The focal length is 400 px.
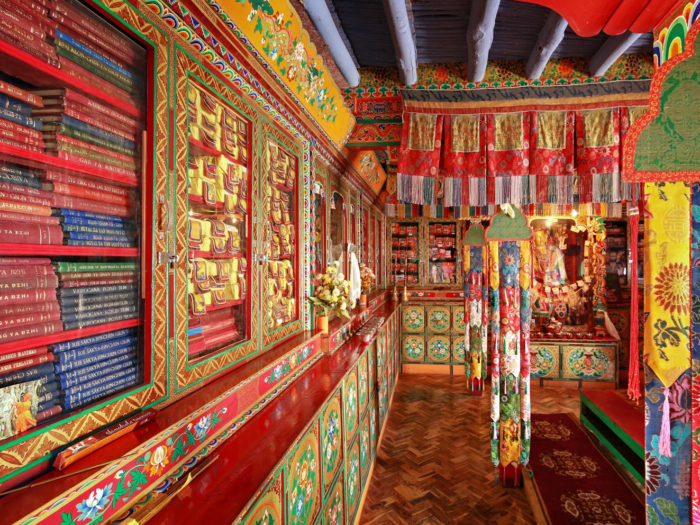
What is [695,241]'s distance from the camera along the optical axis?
53.2 inches

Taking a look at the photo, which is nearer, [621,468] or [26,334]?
[26,334]

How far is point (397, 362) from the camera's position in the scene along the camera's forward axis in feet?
26.0

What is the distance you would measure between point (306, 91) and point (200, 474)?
2439 millimetres

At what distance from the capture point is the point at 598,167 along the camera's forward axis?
3.25 m

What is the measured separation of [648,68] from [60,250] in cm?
418

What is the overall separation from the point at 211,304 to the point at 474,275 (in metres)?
5.82

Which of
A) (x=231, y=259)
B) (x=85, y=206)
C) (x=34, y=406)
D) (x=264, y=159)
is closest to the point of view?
(x=34, y=406)

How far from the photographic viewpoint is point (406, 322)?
28.7ft

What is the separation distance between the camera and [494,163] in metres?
3.32

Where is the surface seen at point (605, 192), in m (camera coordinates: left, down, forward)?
(-2.06, -0.56, 3.28)

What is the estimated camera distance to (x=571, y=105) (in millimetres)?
3265

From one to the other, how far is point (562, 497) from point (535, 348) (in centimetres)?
471

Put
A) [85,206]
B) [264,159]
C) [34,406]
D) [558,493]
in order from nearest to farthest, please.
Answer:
[34,406], [85,206], [264,159], [558,493]

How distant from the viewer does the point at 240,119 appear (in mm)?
2086

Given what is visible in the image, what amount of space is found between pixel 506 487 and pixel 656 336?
3.53 metres

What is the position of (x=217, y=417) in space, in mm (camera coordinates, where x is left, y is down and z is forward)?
(534, 620, 1577)

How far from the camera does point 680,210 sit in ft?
4.50

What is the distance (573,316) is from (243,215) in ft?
27.1

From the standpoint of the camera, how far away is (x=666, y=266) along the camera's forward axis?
139 cm

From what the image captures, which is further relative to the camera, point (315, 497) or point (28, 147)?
point (315, 497)

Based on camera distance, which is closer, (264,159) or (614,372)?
(264,159)

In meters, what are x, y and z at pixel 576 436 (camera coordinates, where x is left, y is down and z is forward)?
(-2.72, 2.09, 4.86)
